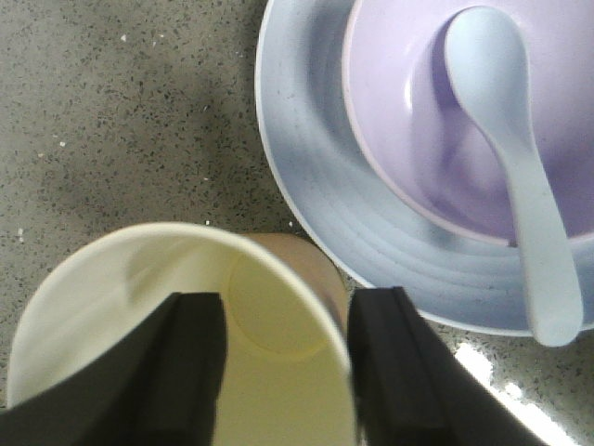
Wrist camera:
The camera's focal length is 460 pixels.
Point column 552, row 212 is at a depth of 16.4 cm.
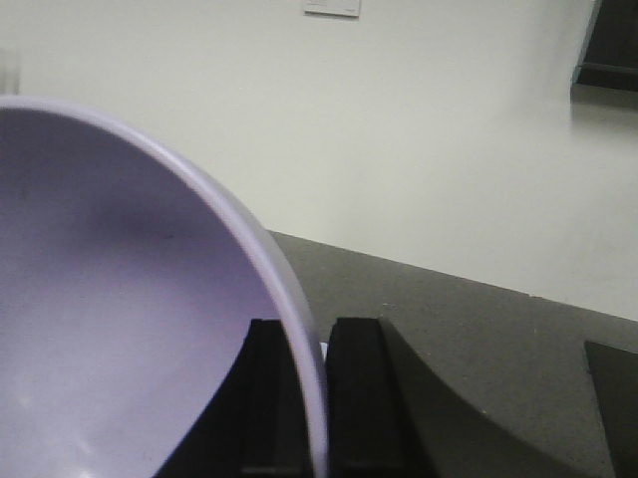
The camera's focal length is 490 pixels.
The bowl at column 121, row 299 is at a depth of 15.3 cm.
